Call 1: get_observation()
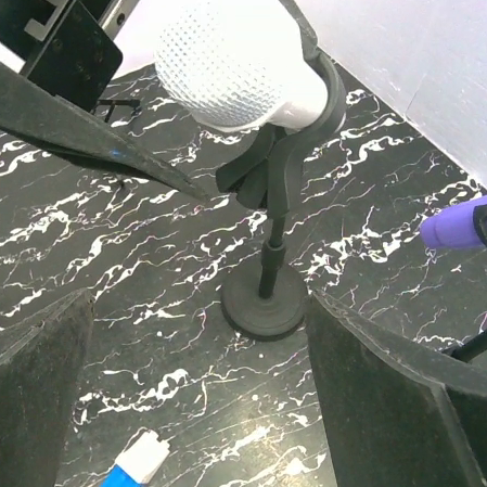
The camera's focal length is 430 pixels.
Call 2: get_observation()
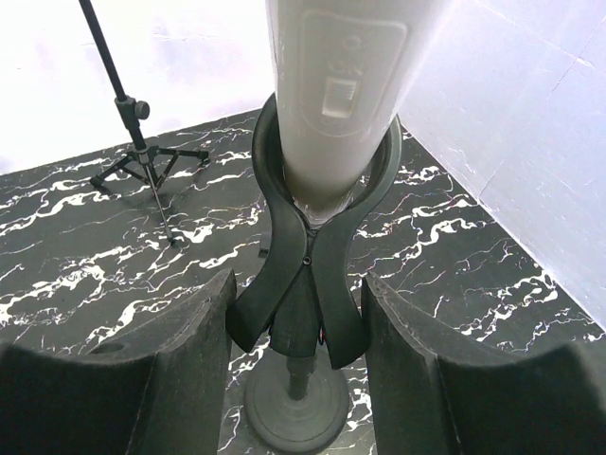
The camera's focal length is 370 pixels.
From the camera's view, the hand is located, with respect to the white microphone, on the left.
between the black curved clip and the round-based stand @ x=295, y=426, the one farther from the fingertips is the round-based stand.
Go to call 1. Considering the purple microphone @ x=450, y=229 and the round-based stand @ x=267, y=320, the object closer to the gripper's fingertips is the purple microphone.
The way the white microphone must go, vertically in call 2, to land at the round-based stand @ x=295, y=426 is down.
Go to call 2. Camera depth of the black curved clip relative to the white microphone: farther.
